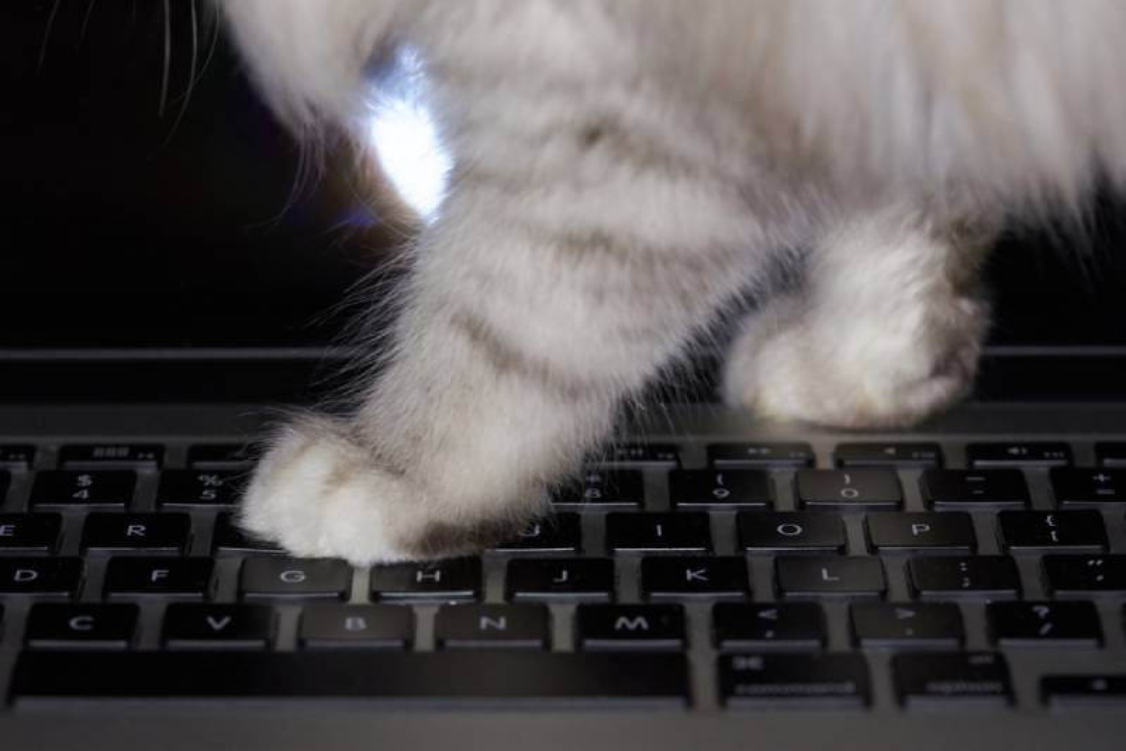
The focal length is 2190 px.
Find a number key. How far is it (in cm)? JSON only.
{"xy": [83, 488], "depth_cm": 32.5}
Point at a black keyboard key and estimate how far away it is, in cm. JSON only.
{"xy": [359, 679], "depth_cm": 29.8}
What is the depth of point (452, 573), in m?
0.315
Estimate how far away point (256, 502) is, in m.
0.328
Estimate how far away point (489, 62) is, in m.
0.317
